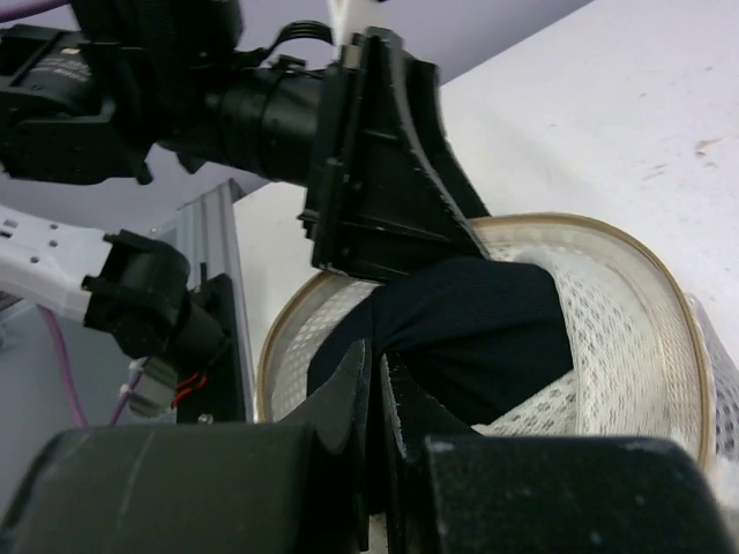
### What distance is the spot at (x=701, y=35) from the camera at? (in mm)
471

### Give me the depth of the spot at (x=102, y=255). (in mm)
354

### I want to know how far the spot at (x=23, y=418) is from the camera. (in mm)
533

### Could you estimate how far the spot at (x=629, y=117) is from the camera? (in mm)
445

